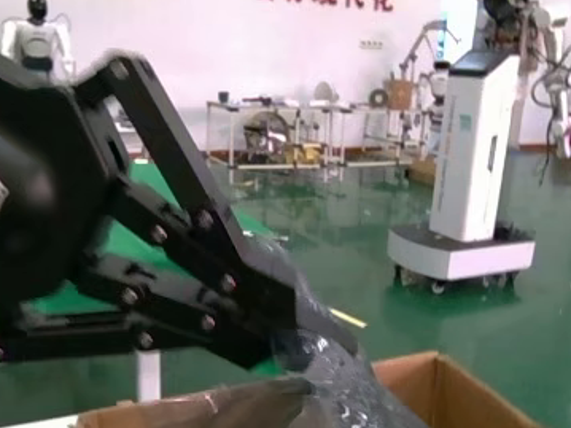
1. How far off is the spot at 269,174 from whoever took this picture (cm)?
Maybe 599.3 centimetres.
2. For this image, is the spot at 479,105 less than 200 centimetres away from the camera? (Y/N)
N
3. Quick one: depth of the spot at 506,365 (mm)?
Depth: 2405 millimetres.
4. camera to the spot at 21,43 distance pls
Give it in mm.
The spot at 21,43 sits about 5099 millimetres away.
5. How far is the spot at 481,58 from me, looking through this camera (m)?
The spot at 481,58 sits about 3.061 metres away.
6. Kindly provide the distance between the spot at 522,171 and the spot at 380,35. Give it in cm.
It comes to 198.5 centimetres.
